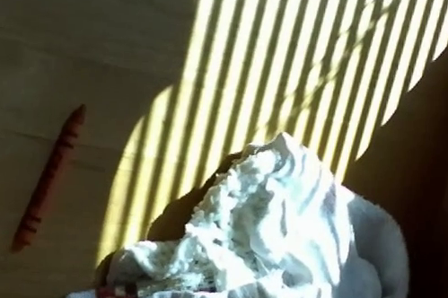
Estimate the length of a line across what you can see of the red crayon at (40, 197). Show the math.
Physical span: about 9.1 cm
Edge pixels: (17, 251), (81, 105)
Apparent span = sqrt((81 - 17)^2 + (251 - 105)^2) = 159 px
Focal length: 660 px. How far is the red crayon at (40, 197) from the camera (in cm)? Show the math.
Distance = focal length * physical span / apparent span = 660 * 9.1 / 159 = 37.8 cm
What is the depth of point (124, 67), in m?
0.38
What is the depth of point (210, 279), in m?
0.39
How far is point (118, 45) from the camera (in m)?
0.37
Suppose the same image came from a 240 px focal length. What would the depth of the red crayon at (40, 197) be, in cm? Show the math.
Distance = focal length * physical span / apparent span = 240 * 9.1 / 159 = 13.7 cm
